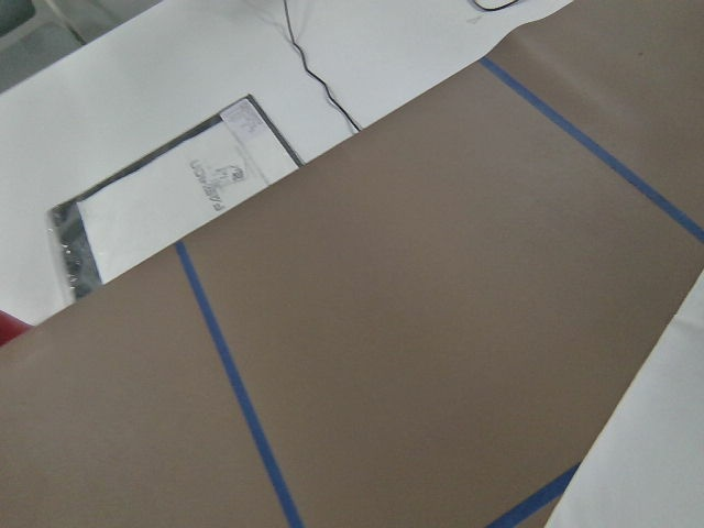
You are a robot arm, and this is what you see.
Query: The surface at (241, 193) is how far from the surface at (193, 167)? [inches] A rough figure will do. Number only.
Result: 4
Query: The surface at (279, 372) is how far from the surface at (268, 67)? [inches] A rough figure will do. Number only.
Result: 23
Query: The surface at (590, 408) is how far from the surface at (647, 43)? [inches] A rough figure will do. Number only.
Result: 16
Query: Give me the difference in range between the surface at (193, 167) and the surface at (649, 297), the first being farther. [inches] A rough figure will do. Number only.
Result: 14
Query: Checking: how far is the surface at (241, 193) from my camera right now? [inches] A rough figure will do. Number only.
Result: 28
